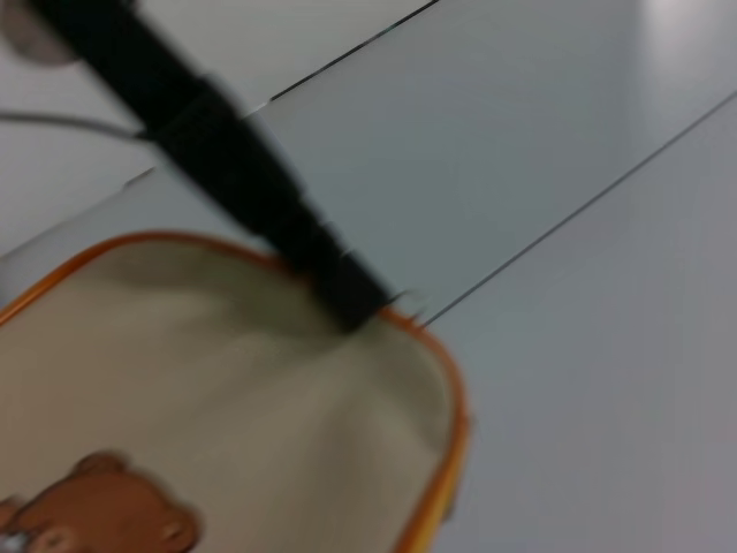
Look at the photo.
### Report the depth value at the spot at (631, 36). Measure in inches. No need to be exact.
32

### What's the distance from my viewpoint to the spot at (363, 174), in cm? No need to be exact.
76

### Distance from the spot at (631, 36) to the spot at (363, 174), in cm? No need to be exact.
36

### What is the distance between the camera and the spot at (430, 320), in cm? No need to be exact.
63

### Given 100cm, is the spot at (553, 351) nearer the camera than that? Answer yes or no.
Yes.

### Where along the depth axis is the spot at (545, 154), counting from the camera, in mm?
727

